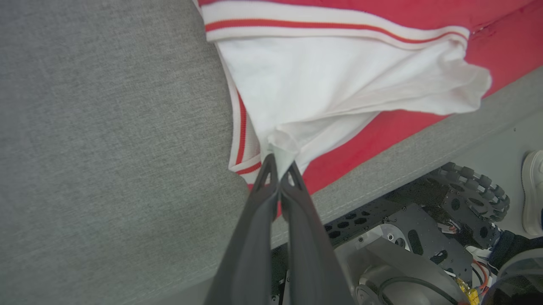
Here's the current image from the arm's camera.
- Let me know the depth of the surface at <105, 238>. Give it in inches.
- Roughly 4.9 inches
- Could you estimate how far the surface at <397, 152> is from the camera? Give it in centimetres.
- Roughly 16.8 centimetres
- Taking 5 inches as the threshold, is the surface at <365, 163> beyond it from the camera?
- Yes
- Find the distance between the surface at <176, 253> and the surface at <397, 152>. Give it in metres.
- Roughly 0.182 metres
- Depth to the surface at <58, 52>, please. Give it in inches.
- Roughly 4.4 inches
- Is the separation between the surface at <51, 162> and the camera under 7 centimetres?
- No
